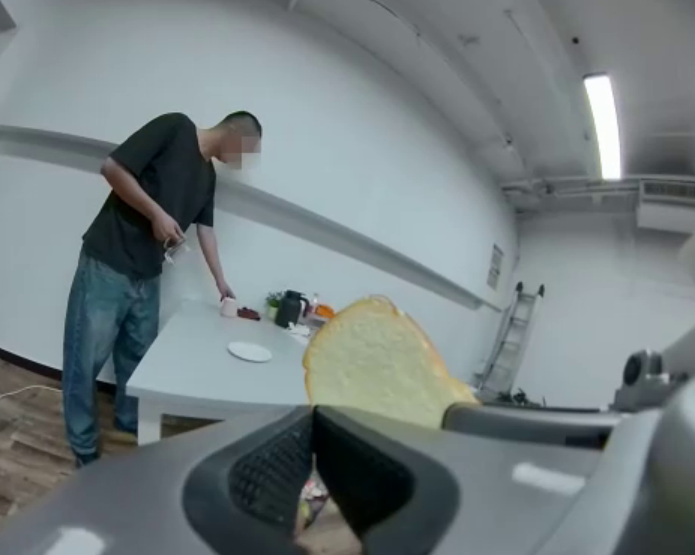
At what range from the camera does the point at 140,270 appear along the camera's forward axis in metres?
0.655

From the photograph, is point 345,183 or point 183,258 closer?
point 183,258

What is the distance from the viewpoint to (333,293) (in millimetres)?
1645

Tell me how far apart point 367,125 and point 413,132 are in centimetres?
52.7

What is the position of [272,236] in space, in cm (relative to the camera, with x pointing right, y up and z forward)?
(-46.5, 26.6, 136.1)

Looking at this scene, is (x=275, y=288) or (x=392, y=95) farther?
(x=392, y=95)

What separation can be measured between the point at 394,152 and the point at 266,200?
1.081 meters

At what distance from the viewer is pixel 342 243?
5.460 feet

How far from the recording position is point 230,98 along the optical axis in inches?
39.74

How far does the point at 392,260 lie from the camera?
1.961 m

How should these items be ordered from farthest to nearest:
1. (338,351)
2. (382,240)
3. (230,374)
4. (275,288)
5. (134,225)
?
(382,240), (275,288), (134,225), (230,374), (338,351)

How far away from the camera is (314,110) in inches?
51.51

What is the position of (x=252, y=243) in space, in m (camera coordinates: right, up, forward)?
(-0.570, 0.214, 1.293)

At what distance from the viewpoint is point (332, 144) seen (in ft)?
4.588

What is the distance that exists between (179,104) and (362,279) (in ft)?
5.491

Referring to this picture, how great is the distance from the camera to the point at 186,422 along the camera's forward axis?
3.169 ft

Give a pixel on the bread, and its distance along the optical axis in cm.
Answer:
[377,359], 15.9 cm

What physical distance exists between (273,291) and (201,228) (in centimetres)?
59.1
